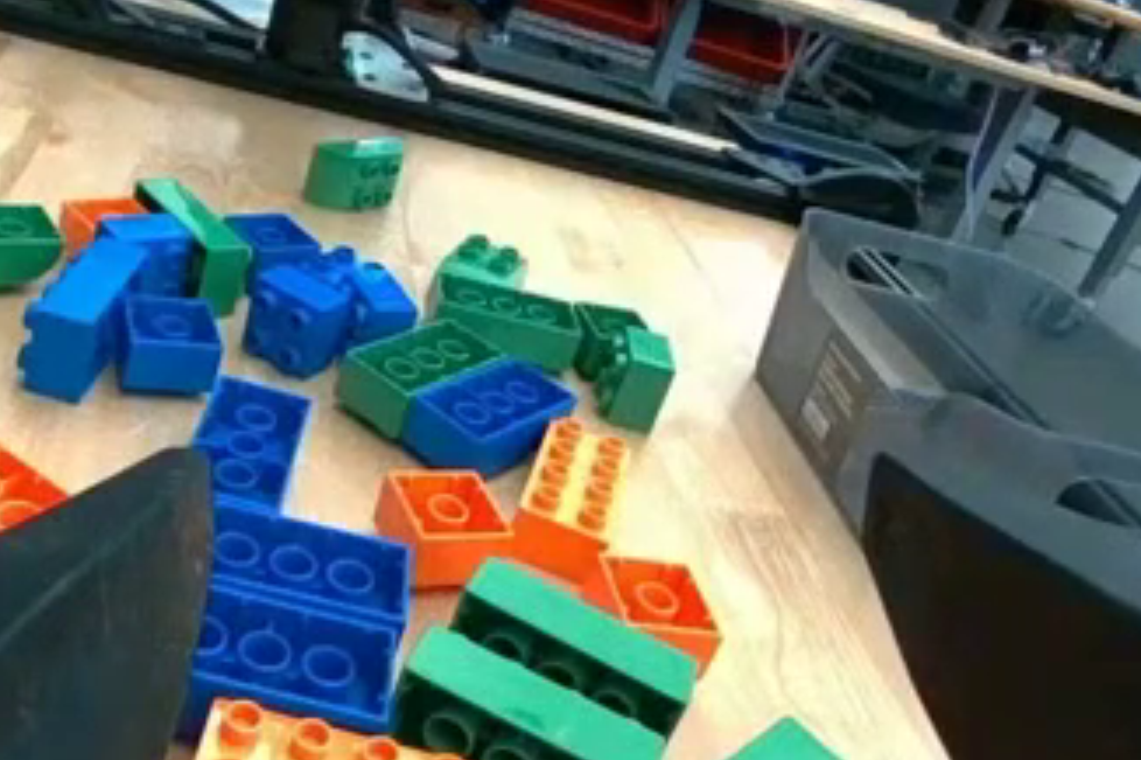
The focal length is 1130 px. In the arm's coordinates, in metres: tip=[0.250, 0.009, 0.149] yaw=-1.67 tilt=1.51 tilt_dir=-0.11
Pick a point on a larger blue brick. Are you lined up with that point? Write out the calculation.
Larger blue brick: pixel (481, 418)
Going straight down, the gripper lands: below the picture
Gap right in the picture ≈ 0.041 m
Gap up in the picture ≈ 0.258 m
Picture right, in the arm's axes = (cos(yaw), sin(yaw)) = (cos(-1.67), sin(-1.67)) = (-0.099, -0.995)
Picture up, in the arm's axes = (-sin(yaw), cos(yaw)) = (0.995, -0.099)
Move = gap right · picture right + gap up · picture up = 0.041 · (-0.099, -0.995) + 0.258 · (0.995, -0.099) = (0.253, -0.066) m
Goal = tip + move = (0.250, 0.009) + (0.253, -0.066) = (0.503, -0.057) m
Length of the move = √(0.253² + (-0.066)²) = 0.261 m
Lined up (within 0.02 m)? 0.261 ≥ 0.02, so no
